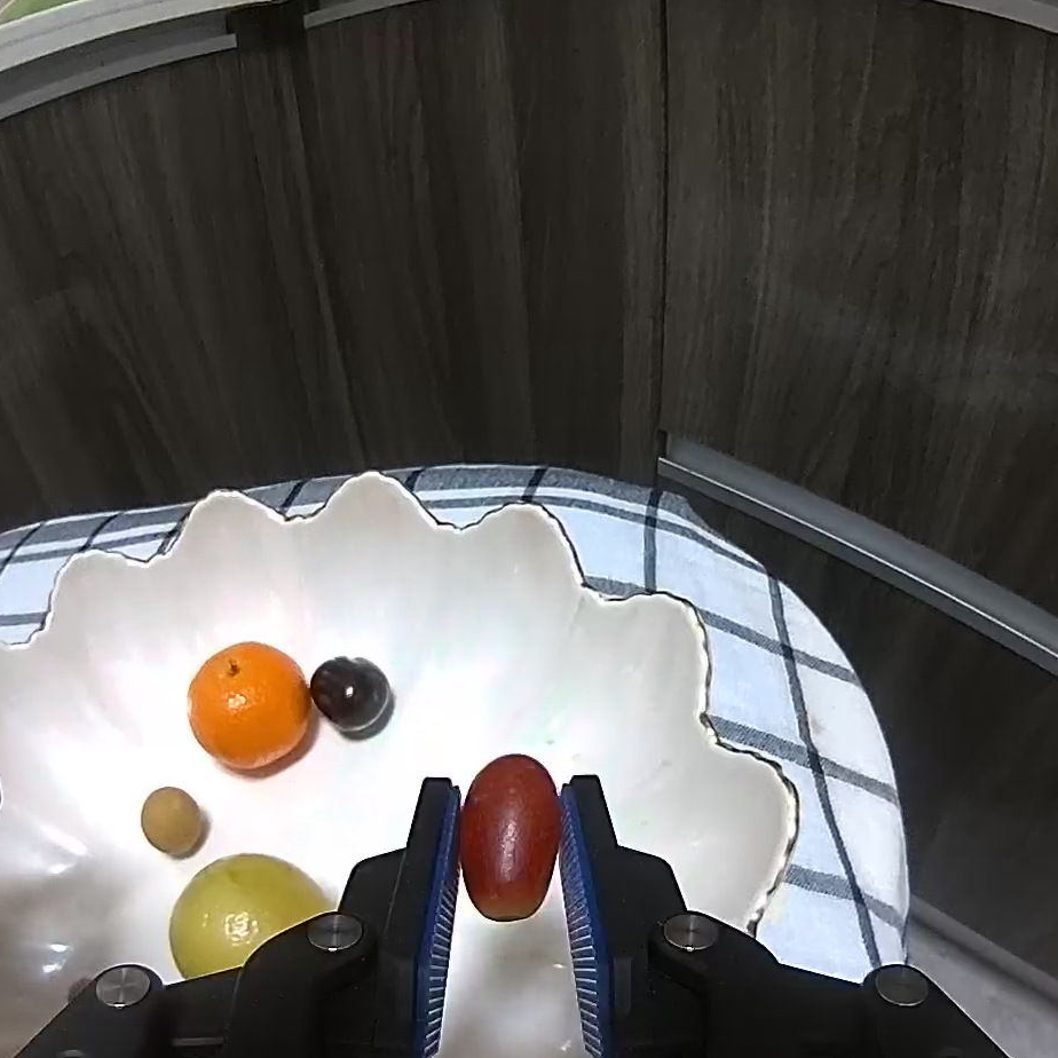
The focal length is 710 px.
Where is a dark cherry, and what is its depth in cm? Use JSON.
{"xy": [352, 695], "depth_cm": 23.9}
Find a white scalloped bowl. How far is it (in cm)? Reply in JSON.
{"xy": [614, 654], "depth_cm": 21.1}
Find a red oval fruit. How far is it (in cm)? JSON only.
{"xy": [506, 850], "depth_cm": 11.2}
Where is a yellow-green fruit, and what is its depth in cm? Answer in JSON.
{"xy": [241, 910], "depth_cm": 15.7}
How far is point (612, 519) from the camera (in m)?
0.327
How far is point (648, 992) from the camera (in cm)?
7.2
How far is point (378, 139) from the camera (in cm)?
46.9
